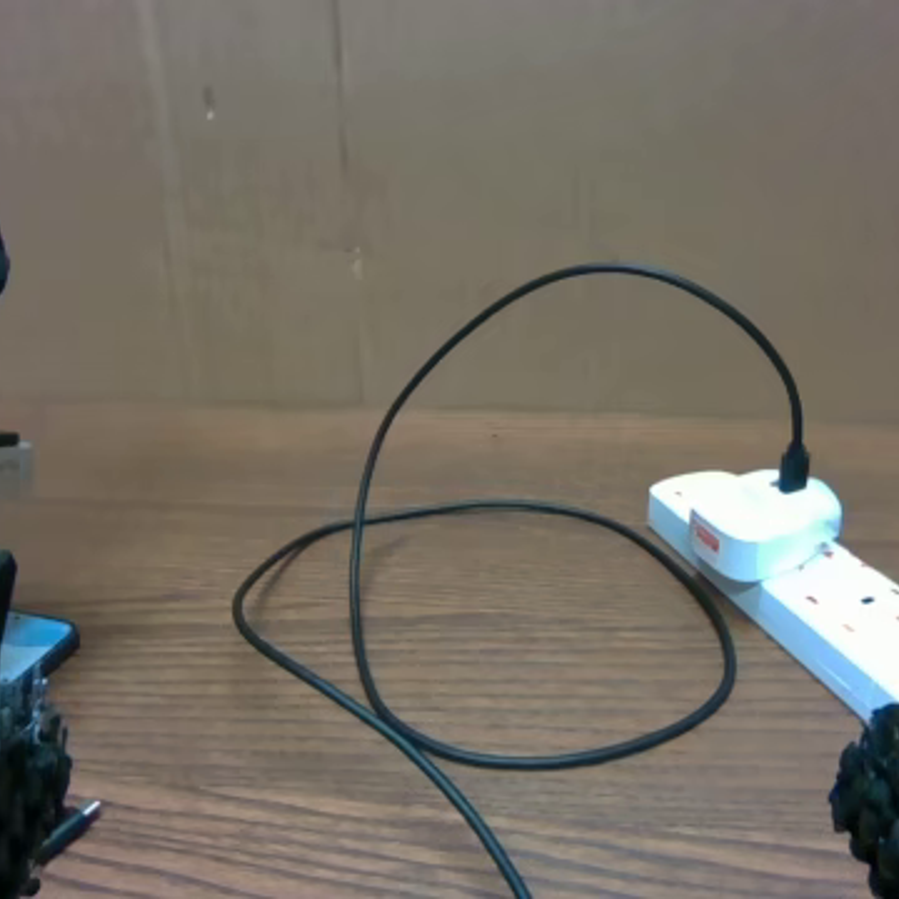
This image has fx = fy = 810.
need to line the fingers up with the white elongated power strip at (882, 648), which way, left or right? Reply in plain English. The answer is right.
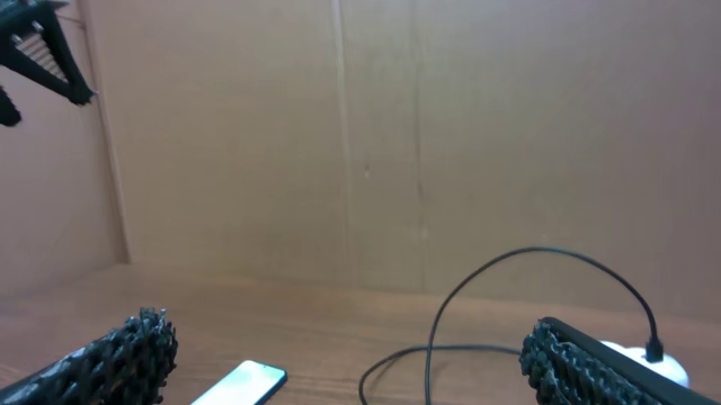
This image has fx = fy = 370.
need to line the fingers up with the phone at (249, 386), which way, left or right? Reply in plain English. The answer is left.
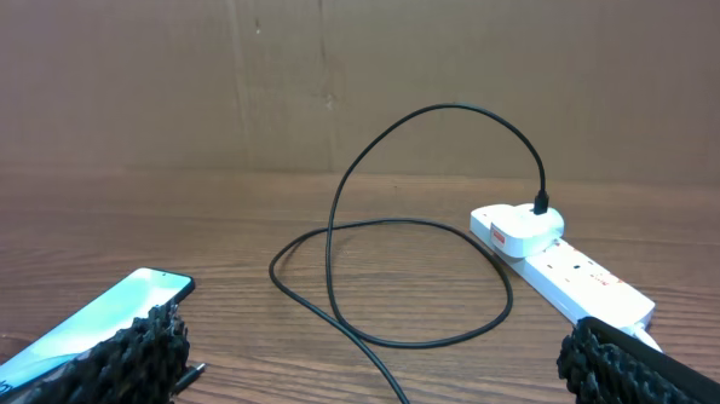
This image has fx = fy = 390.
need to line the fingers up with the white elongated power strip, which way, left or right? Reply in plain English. The answer is right.
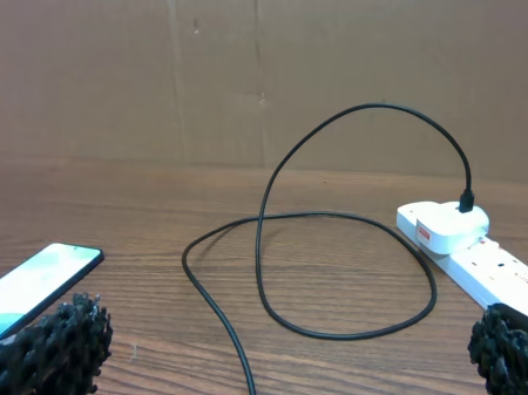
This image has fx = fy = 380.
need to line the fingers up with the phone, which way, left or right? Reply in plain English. The answer is left.
